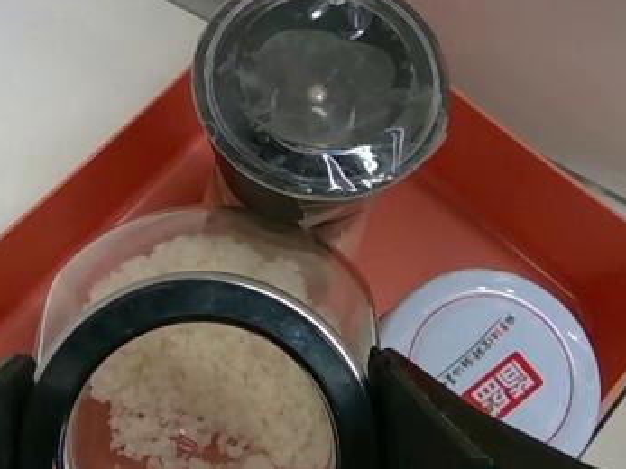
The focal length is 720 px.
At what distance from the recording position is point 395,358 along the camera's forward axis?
0.458ft

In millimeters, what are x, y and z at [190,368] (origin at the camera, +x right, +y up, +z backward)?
(-24, -26, -137)

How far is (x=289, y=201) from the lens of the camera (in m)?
0.168

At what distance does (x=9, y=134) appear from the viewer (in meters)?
0.298

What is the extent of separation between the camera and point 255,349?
136 millimetres

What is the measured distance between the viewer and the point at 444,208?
31.1 centimetres

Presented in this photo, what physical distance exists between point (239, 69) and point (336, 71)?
24 millimetres

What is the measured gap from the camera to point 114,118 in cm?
30.7

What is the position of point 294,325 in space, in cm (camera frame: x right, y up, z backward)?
(-0.3, -1.6, -12.5)

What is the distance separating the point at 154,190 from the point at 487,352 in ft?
0.509

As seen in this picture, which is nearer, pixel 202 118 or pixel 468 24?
pixel 202 118

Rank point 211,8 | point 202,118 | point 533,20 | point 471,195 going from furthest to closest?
point 211,8
point 471,195
point 533,20
point 202,118

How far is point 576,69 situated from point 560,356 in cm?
13.7

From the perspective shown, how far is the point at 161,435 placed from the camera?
0.135 meters

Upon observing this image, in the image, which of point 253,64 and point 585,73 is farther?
point 585,73

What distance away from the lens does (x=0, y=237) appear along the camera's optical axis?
223mm

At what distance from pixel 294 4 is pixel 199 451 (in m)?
0.112

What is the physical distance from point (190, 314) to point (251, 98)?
0.215ft

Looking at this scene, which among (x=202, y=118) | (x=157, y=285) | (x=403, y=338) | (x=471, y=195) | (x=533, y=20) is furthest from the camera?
(x=471, y=195)

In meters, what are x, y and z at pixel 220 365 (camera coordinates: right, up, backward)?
(-0.018, -0.026, -0.137)

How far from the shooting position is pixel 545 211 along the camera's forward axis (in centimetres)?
27.9

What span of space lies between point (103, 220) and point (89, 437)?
156 millimetres
